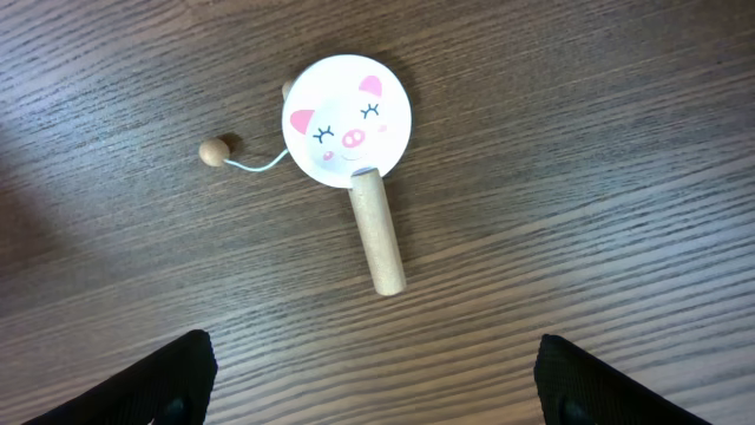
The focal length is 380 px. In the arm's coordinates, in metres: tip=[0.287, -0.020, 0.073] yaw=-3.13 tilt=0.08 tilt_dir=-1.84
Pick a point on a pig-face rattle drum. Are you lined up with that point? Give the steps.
Pig-face rattle drum: pixel (348, 122)
Where the gripper would land: (370, 236)
Gap right in the picture ≈ -0.008 m
Gap up in the picture ≈ 0.047 m
Picture right, in the arm's axes = (cos(yaw), sin(yaw)) = (cos(-3.13), sin(-3.13)) = (-1.000, -0.012)
Picture up, in the arm's axes = (-sin(yaw), cos(yaw)) = (0.012, -1.000)
Move = gap right × picture right + gap up × picture up = -0.008 × (-1.000, -0.012) + 0.047 × (0.012, -1.000) = (0.009, -0.047) m
Target = tip + move = (0.287, -0.020) + (0.009, -0.047) = (0.296, -0.067) m
Length of the move = √(0.009² + (-0.047)²) = 0.048 m
Lined up (within 0.02 m)? 0.048 ≥ 0.02, so no
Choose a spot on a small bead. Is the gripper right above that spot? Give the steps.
Small bead: pixel (212, 150)
Where the gripper would land: (370, 236)
Gap right in the picture ≈ -0.065 m
Gap up in the picture ≈ 0.036 m
Picture right, in the arm's axes = (cos(yaw), sin(yaw)) = (cos(-3.13), sin(-3.13)) = (-1.000, -0.012)
Picture up, in the arm's axes = (-sin(yaw), cos(yaw)) = (0.012, -1.000)
Move = gap right × picture right + gap up × picture up = -0.065 × (-1.000, -0.012) + 0.036 × (0.012, -1.000) = (0.065, -0.035) m
Target = tip + move = (0.287, -0.020) + (0.065, -0.035) = (0.352, -0.055) m
Length of the move = √(0.065² + (-0.035)²) = 0.074 m
Lined up (within 0.02 m)? 0.074 ≥ 0.02, so no
